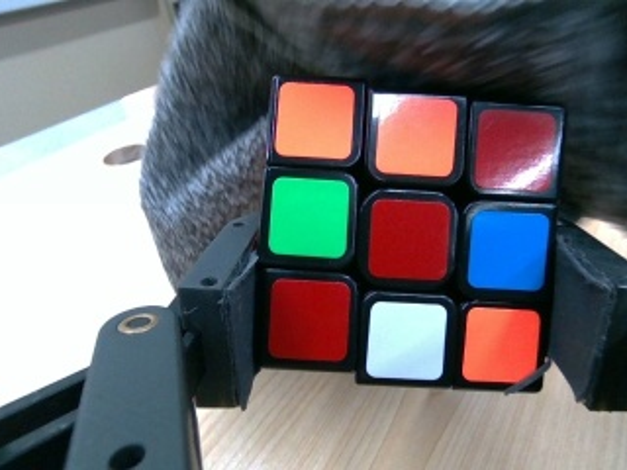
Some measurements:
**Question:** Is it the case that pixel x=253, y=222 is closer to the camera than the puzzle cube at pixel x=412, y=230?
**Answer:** No

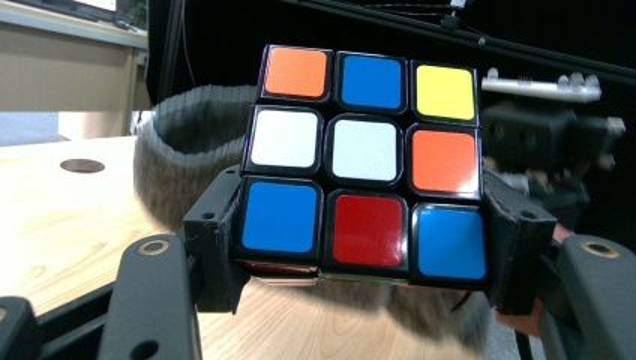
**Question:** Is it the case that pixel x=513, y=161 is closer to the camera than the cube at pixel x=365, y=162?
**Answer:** No

